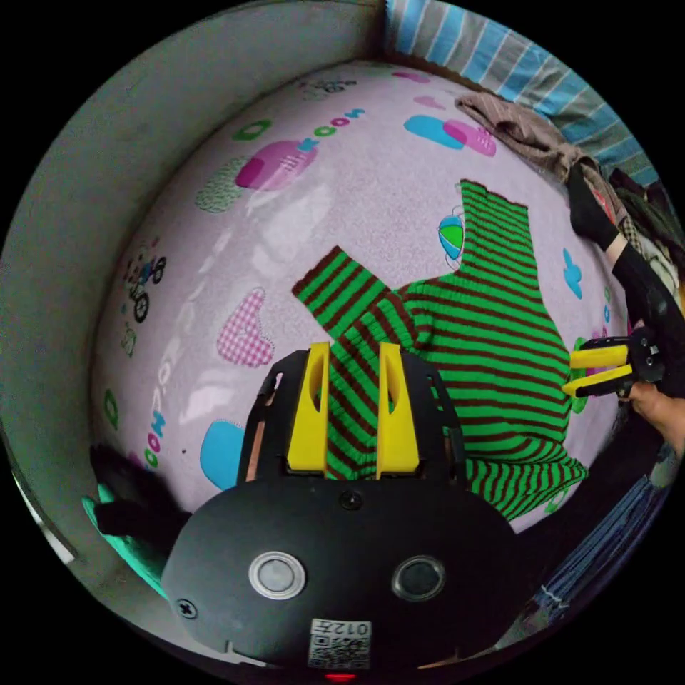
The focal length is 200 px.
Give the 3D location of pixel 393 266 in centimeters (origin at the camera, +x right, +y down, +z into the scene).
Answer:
(5.4, -9.3, 21.2)

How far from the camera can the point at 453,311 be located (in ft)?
0.660

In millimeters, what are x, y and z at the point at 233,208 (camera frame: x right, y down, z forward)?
(-164, -205, 226)

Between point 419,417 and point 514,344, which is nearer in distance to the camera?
point 419,417

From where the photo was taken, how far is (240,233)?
224mm

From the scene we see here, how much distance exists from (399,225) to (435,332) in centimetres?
13.5

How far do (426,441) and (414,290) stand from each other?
168mm

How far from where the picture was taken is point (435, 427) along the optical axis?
73 mm

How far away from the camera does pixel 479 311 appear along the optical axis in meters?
0.199

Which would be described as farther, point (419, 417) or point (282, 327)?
point (282, 327)

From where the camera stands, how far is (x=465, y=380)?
19.3 centimetres

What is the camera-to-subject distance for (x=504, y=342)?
19.5 centimetres

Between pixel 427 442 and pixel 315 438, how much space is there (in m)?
0.042

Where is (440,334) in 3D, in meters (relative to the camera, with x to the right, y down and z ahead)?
(0.102, -0.015, 0.201)

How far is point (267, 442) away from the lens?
6.8 centimetres

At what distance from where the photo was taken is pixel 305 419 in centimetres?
7.7

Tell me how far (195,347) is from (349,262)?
22.7 centimetres

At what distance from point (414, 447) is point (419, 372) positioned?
4.2 centimetres

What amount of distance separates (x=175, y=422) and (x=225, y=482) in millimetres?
119

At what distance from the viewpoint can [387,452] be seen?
0.215 feet

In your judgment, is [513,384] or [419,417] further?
[513,384]
